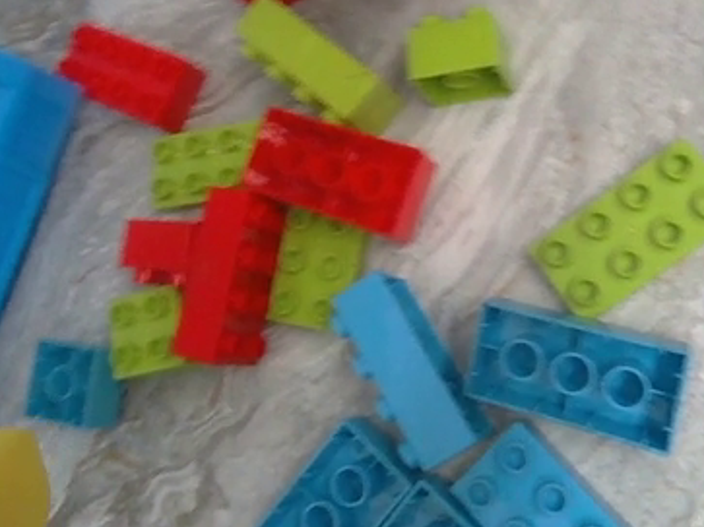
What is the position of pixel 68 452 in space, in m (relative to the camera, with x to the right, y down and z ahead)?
(-0.119, 0.079, 0.330)

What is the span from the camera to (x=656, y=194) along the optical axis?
0.25 m

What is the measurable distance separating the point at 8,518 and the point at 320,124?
7.78 inches

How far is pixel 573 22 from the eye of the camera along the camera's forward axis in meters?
0.27

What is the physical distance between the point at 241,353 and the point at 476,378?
0.09 meters

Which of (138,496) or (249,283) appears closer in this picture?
(249,283)

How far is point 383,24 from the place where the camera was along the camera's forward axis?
0.30 meters

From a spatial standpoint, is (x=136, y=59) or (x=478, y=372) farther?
(x=136, y=59)

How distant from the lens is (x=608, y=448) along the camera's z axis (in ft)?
0.83

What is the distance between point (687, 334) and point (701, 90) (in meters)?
0.08

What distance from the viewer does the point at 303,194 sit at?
27.1 cm

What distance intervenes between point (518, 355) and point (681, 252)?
0.06 meters

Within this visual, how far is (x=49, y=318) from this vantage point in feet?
1.13

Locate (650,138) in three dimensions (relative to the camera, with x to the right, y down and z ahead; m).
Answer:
(0.104, -0.043, 0.258)

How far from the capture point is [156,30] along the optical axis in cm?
34.4

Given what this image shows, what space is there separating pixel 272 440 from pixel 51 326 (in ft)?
0.39

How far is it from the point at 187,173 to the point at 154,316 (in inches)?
2.41

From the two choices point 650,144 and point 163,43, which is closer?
point 650,144

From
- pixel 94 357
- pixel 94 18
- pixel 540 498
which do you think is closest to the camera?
pixel 540 498

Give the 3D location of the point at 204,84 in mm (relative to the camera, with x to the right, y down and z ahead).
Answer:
(-65, -79, 330)

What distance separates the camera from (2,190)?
0.31 m

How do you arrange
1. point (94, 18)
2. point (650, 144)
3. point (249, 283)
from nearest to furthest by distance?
1. point (650, 144)
2. point (249, 283)
3. point (94, 18)

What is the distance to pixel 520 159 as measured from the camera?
27.4 cm
